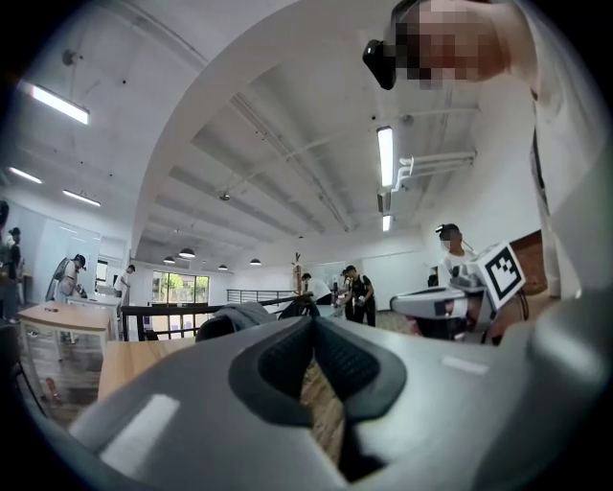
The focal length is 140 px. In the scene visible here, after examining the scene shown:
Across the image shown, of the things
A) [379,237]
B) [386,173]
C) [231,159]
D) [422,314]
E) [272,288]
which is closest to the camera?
[422,314]

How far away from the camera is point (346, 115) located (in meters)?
1.710

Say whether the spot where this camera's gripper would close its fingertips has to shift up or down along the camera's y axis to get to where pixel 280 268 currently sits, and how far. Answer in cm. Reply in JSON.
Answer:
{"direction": "down", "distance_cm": 110.6}

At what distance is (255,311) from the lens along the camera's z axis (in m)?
0.546

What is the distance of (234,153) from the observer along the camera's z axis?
7.941 ft

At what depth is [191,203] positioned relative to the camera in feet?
12.549

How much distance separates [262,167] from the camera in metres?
2.648

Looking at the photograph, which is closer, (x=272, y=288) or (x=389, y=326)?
(x=389, y=326)

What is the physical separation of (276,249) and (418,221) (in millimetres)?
6564

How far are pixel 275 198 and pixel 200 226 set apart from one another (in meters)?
3.741

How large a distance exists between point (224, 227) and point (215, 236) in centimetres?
104.9

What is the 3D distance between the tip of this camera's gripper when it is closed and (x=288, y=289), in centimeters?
697.8

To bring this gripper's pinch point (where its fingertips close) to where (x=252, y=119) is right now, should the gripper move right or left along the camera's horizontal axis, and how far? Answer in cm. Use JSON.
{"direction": "left", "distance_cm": 86.7}

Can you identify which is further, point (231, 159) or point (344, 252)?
point (344, 252)

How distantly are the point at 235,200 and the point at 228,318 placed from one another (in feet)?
14.929

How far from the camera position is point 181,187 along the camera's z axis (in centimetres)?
301.5

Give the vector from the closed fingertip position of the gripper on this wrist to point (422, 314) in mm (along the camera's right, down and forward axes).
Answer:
(134, 35, 38)

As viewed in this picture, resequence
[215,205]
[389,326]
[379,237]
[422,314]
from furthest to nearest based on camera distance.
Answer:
[379,237]
[215,205]
[389,326]
[422,314]

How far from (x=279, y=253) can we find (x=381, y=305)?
5.284 m

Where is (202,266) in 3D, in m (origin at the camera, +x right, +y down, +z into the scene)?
(-5.486, 1.062, 6.197)

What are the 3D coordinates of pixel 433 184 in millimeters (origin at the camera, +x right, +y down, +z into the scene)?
(2822, -1407, 2629)

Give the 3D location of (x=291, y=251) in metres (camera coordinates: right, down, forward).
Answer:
(-1.006, 0.335, 7.084)

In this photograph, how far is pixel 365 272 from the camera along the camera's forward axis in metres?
5.643

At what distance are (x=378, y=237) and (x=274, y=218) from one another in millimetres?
4323

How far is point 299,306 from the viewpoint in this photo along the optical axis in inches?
56.88

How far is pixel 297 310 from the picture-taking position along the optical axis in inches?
57.04

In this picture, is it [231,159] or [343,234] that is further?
[343,234]
